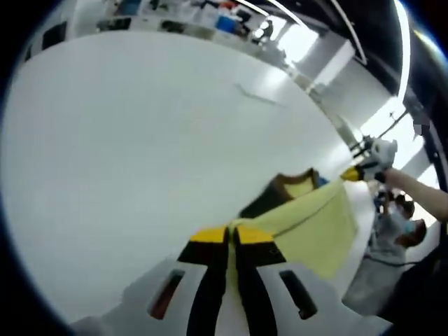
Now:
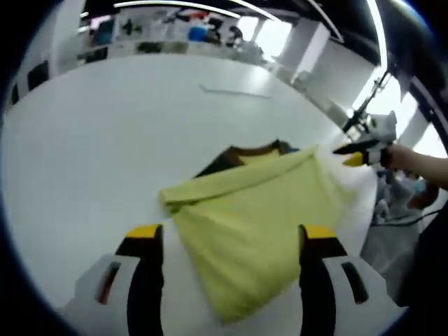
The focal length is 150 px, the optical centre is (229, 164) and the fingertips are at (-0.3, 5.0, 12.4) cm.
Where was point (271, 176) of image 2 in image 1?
[314, 212]
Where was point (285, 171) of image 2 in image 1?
[321, 208]
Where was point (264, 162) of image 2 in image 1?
[308, 197]
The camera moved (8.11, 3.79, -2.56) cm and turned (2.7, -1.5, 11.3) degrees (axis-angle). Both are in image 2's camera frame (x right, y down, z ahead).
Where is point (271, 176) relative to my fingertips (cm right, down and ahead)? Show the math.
In image 1: (314, 212)
Lens distortion: too large to triangulate
Estimated depth: about 23.9 cm
Right of the camera: about 7.0 cm
Down from the camera: about 1.9 cm
Offset = (right, down, depth) - fingertips = (7.0, 1.9, 23.9) - (-0.3, 5.0, 12.4) = (7.3, -3.1, 11.5) cm
Between the fingers? no
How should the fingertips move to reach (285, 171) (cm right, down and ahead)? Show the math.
In image 1: (321, 208)
Lens distortion: too large to triangulate
Estimated depth: about 25.7 cm
Right of the camera: about 10.0 cm
Down from the camera: about 1.3 cm
Offset = (right, down, depth) - fingertips = (10.0, 1.3, 25.7) - (-0.3, 5.0, 12.4) = (10.3, -3.7, 13.3) cm
Between the fingers? no
